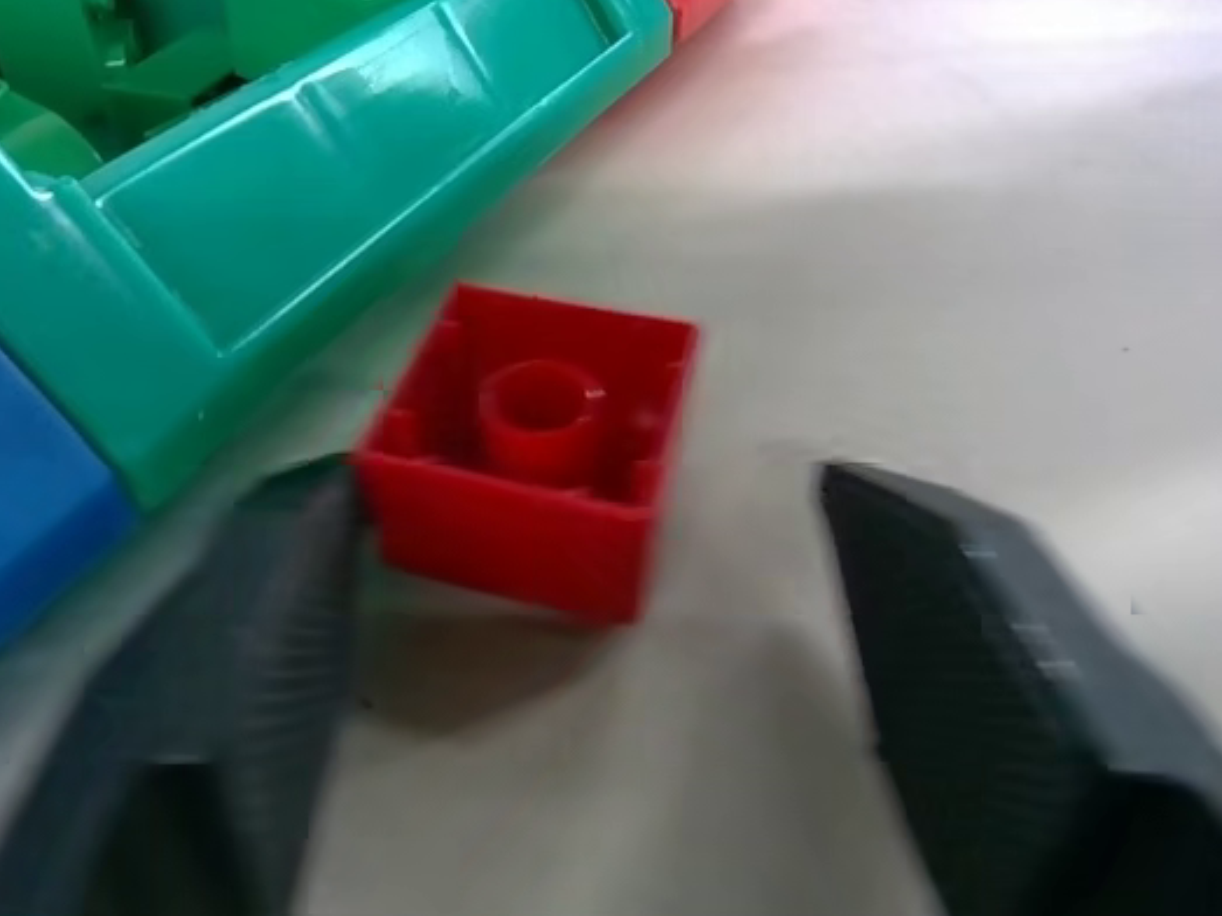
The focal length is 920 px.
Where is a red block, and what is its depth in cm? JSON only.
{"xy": [515, 456], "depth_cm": 10.2}
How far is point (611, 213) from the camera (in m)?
0.172
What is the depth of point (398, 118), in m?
0.114
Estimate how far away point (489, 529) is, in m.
0.100
